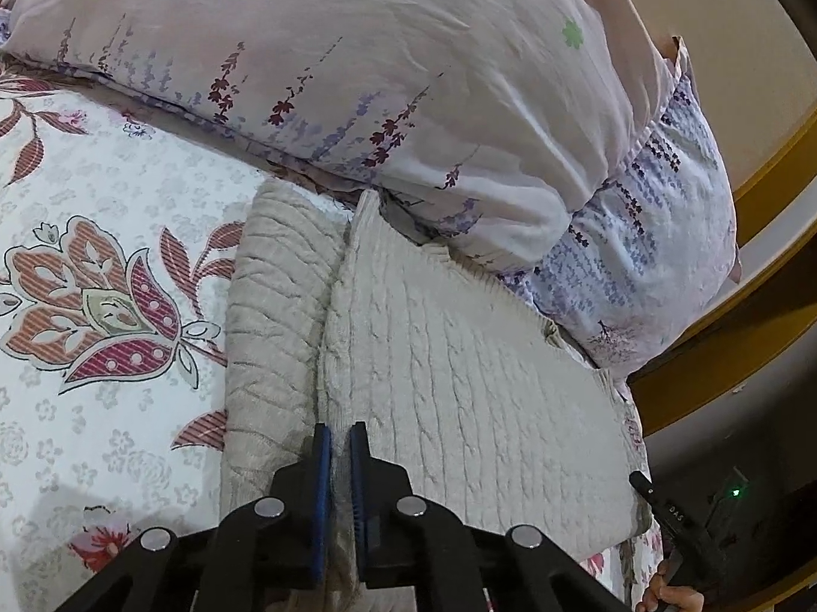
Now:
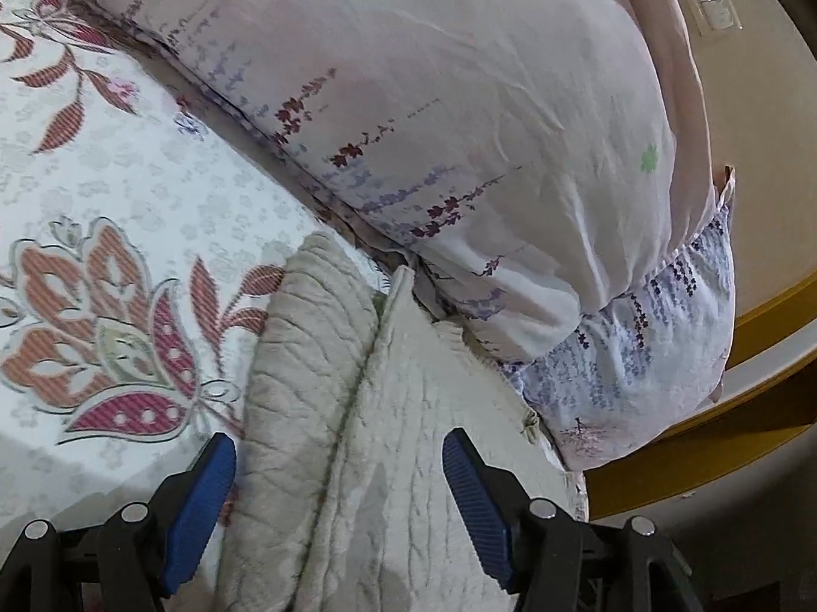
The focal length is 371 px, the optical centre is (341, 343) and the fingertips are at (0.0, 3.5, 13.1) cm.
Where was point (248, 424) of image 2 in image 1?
[228, 352]
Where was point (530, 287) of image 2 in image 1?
[499, 189]
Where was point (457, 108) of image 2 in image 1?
[358, 39]
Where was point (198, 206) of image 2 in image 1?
[157, 189]
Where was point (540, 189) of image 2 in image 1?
[468, 87]
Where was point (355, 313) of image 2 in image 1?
[316, 239]
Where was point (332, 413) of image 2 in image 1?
[309, 330]
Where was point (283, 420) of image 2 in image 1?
[257, 339]
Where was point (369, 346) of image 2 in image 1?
[337, 267]
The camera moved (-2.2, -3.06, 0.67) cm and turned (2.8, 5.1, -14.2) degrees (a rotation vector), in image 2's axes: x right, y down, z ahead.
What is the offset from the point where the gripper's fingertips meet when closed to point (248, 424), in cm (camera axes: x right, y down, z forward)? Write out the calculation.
In image 1: (228, 352)
Lens distortion: small
Corrected for the turn = (228, 352) rotated by (-2.8, -5.1, 14.2) degrees = (190, 337)
Shift in y = 337 - 424 = -87 px
Pixels from centre = 337 - 343 = -6 px
Depth = (focal length * move down - pixels from centre * move ahead) / shift = (371 * (-3.06) - (-6) * 0.67) / (-87) = (-1135.26 - (-4.02)) / (-87) = -1131.24 / (-87) = 13.0 cm
Right of the camera ≈ -3.4 cm
Down from the camera ≈ 3.0 cm
From the fingertips = (right, down, depth) - fingertips = (-3.4, 3.0, 13.0) - (0.0, 3.5, 13.1) = (-3.4, -0.5, -0.1) cm
Would closing now pinch that exact spot? maybe
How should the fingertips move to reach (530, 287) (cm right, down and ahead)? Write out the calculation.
In image 1: (499, 189)
Lens distortion: too large to triangulate
Depth by eye ≈ 24.4 cm
Right of the camera ≈ 13.8 cm
Down from the camera ≈ -4.1 cm
From the fingertips = (right, down, depth) - fingertips = (13.8, -4.1, 24.4) - (0.0, 3.5, 13.1) = (13.8, -7.6, 11.3) cm
Would closing now pinch that exact spot? no
